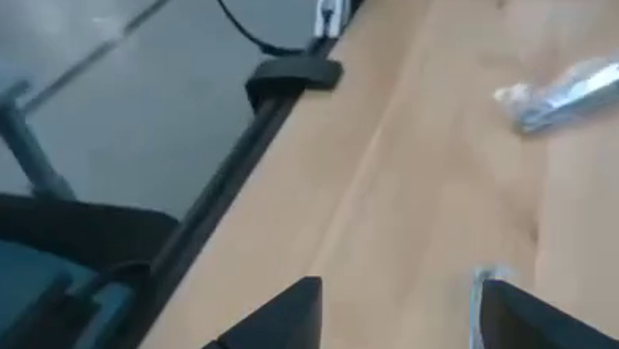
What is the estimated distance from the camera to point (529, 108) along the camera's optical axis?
10.51 inches

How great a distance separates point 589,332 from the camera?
75 millimetres

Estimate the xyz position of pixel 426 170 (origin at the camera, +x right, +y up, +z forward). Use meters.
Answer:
(0.059, 0.002, 0.255)

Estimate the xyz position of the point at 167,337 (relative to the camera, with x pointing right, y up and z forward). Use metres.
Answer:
(-0.057, -0.067, 0.213)

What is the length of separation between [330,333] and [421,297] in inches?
1.52

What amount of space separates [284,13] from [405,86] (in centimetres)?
16.8

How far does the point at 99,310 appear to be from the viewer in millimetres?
215

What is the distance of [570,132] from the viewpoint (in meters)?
0.254

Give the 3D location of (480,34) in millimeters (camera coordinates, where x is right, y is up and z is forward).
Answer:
(114, 93, 340)

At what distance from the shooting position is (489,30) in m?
0.341

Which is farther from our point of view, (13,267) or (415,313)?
(13,267)

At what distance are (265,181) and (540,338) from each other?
207mm

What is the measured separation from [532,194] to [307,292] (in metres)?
0.171

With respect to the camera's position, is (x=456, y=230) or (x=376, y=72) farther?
(x=376, y=72)

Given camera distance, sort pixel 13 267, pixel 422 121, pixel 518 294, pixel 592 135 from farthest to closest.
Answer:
1. pixel 13 267
2. pixel 422 121
3. pixel 592 135
4. pixel 518 294

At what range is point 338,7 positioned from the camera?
1.245 ft

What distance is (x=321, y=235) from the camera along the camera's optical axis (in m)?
0.236

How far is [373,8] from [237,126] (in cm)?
13.6

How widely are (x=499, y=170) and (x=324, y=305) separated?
109mm

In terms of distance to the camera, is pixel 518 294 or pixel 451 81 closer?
pixel 518 294

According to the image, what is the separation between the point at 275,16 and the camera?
43.6 cm

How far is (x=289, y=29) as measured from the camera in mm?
413

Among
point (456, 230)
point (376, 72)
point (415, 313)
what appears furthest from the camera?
point (376, 72)
